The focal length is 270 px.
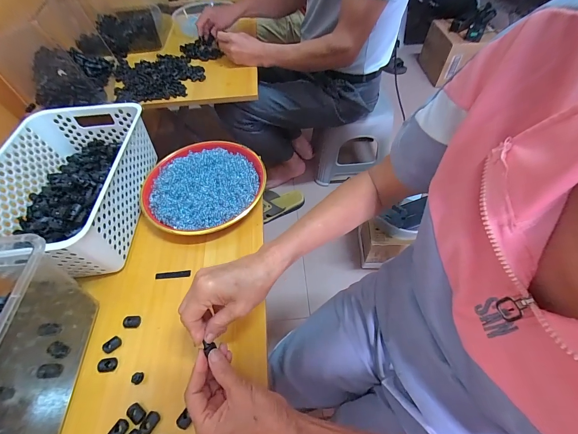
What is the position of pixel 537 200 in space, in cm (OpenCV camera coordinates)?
(15.4, -1.0, 16.6)

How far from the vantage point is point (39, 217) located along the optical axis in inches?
16.59

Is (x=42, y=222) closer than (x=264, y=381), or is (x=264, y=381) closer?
(x=264, y=381)

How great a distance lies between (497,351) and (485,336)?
0.013m

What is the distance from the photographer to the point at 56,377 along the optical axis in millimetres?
335

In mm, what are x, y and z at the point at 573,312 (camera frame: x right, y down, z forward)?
(186, 62, 175)

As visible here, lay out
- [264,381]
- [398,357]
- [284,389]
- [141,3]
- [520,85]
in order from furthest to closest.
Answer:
[141,3]
[284,389]
[398,357]
[264,381]
[520,85]

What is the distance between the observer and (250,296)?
282mm

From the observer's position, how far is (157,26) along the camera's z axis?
0.847m

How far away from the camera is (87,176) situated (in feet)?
1.508

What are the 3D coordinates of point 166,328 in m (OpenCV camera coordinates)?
(-0.169, 0.153, 0.369)

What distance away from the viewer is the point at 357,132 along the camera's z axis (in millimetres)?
965

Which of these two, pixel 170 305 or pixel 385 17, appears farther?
pixel 385 17

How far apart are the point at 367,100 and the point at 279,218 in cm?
51.8

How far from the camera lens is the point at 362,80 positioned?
2.625 ft

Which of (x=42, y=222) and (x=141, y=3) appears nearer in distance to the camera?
(x=42, y=222)

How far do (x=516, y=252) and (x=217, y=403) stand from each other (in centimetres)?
30.6

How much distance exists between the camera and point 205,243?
0.445m

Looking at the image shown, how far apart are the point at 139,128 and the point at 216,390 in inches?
17.89

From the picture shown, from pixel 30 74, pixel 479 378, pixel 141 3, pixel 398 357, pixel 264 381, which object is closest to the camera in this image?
pixel 479 378

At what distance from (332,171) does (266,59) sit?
1.667ft

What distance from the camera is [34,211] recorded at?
0.440 metres

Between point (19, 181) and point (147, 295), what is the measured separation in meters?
0.305
